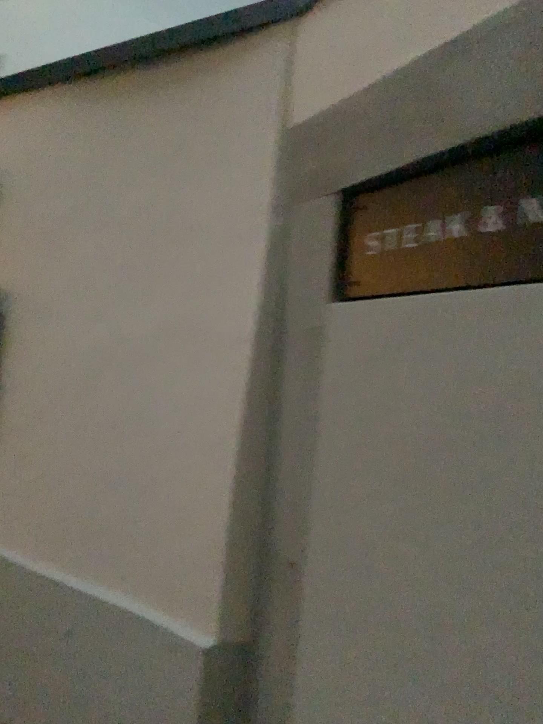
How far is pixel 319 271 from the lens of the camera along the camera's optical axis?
1.63 m

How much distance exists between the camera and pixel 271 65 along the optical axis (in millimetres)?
1861

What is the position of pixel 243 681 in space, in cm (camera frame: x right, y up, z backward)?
(-8, -93, -173)

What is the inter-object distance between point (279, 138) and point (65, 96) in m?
1.12

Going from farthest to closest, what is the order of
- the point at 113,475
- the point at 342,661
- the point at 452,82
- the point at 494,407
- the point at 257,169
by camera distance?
the point at 113,475 → the point at 257,169 → the point at 342,661 → the point at 452,82 → the point at 494,407

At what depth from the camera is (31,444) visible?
7.52 feet

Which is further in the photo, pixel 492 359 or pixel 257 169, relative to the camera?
pixel 257 169

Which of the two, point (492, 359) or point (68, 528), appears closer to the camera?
point (492, 359)

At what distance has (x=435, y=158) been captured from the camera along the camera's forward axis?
51.3 inches

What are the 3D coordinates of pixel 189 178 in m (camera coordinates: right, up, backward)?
(-0.27, 0.59, -2.03)

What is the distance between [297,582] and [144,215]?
1.32m

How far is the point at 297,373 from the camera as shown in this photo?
166 cm

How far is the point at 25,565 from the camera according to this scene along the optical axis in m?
2.20

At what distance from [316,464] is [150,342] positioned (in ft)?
2.53

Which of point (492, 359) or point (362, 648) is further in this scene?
point (362, 648)

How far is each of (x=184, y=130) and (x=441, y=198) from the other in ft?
3.55

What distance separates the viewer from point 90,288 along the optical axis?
222 cm

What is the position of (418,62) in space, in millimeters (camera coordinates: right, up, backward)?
(331, 653, -1354)

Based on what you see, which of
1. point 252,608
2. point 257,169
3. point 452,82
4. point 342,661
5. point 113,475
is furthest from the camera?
point 113,475

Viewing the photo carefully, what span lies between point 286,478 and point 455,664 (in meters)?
0.67

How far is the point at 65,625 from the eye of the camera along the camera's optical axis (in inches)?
79.9

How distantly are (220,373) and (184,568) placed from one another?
1.92 feet

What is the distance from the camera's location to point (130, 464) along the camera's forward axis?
78.1 inches
